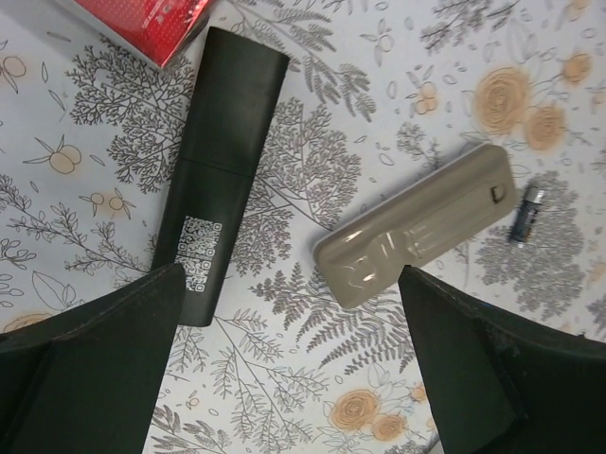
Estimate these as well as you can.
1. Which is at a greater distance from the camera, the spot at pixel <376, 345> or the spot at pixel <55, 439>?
spot at pixel <376, 345>
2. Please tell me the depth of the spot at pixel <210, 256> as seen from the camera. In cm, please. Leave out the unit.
19.6
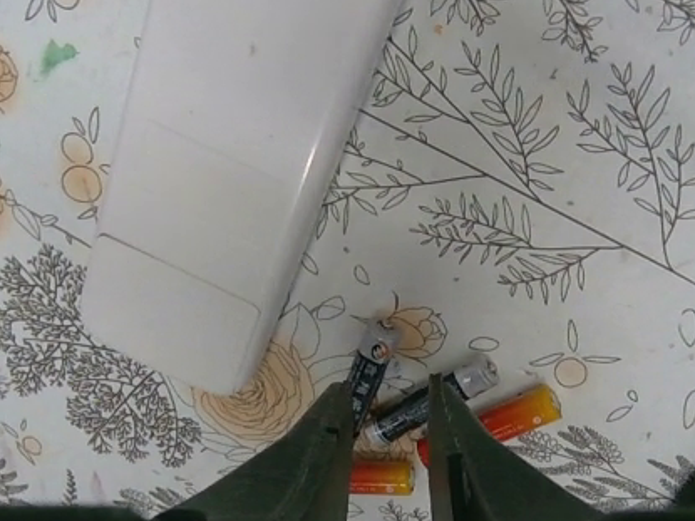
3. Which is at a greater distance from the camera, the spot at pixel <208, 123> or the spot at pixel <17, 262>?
spot at pixel <17, 262>
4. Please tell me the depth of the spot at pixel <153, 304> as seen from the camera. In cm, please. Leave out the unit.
18.4
